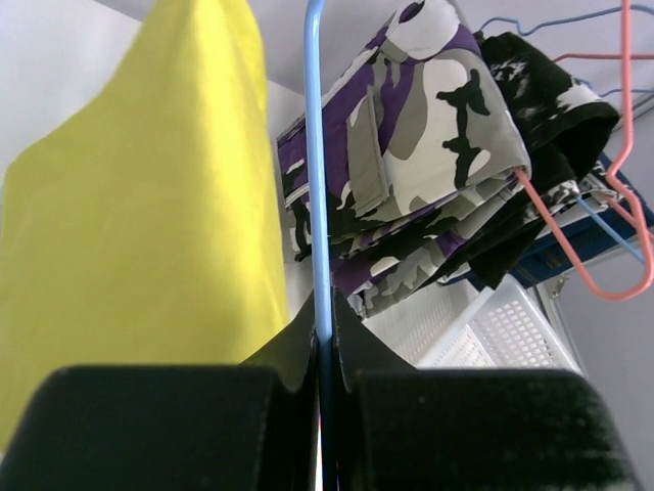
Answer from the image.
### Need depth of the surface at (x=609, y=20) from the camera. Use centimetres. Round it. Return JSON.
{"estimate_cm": 65}

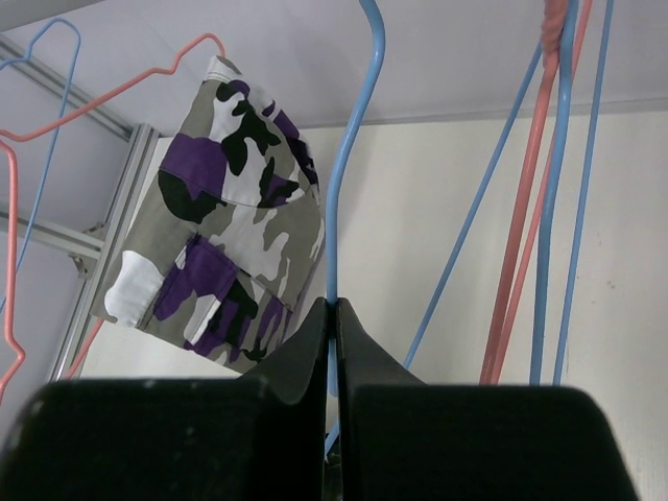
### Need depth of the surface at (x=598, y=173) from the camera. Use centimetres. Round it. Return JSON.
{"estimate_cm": 51}

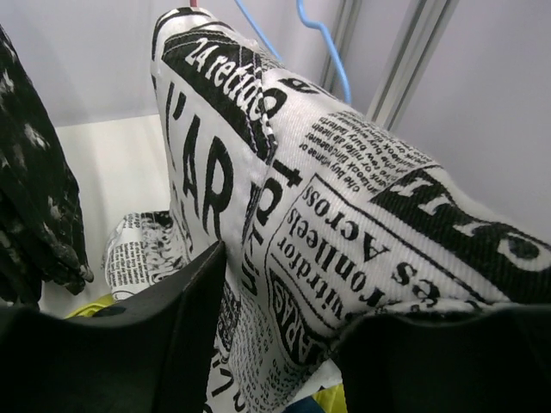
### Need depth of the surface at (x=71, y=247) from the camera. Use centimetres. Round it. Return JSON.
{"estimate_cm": 30}

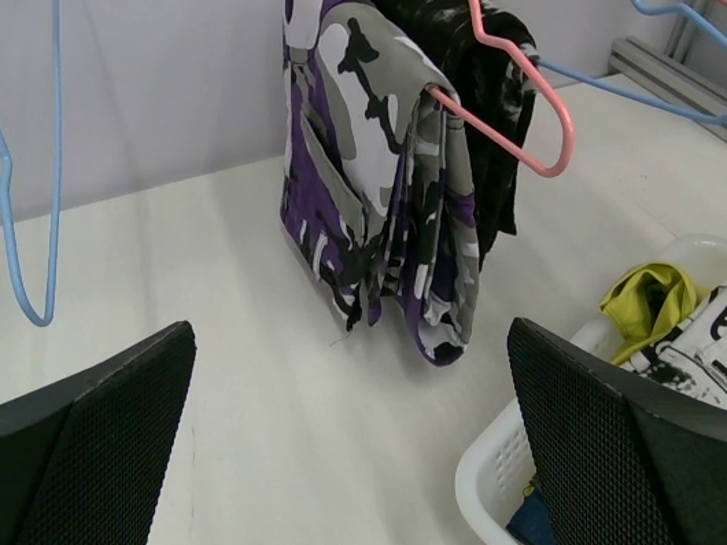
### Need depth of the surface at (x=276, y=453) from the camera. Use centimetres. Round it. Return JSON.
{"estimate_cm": 48}

